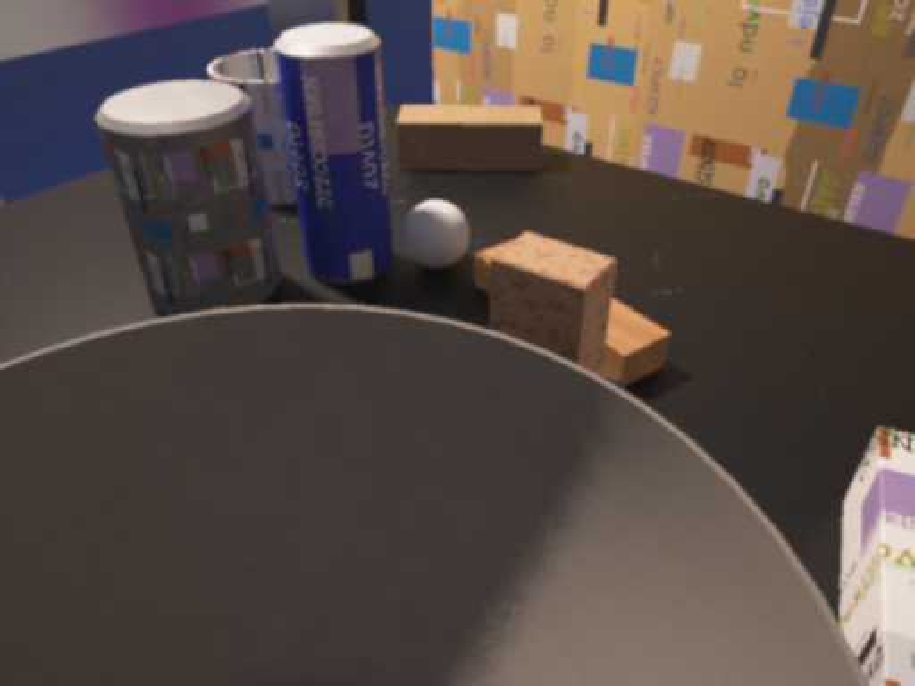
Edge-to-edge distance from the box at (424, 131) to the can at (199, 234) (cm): 16.2cm
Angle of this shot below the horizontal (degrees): 36°
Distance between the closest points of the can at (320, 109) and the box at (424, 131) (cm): 12.2cm
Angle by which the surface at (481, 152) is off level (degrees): 90°
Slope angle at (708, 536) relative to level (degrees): 79°
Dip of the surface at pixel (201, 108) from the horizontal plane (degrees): 1°
